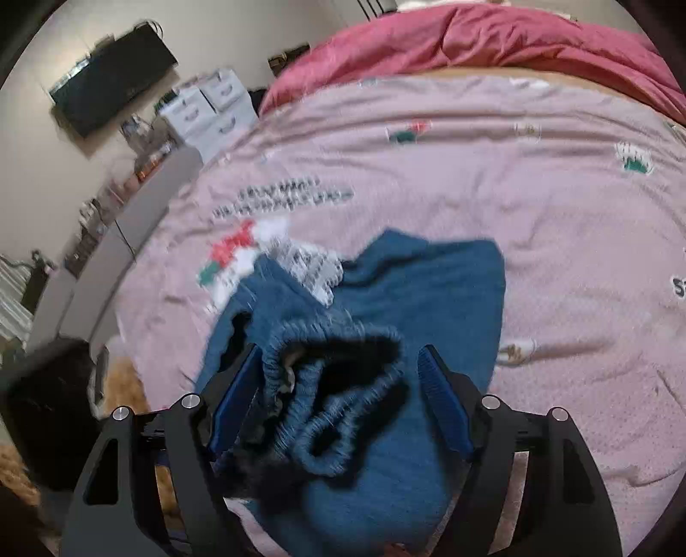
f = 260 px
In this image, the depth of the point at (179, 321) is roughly 0.286 m.
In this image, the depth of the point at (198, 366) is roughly 0.229 m.
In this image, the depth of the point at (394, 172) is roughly 0.262 m.
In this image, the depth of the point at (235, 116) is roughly 1.239 m.
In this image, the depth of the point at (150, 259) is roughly 0.466 m.
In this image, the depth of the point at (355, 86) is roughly 0.408 m.
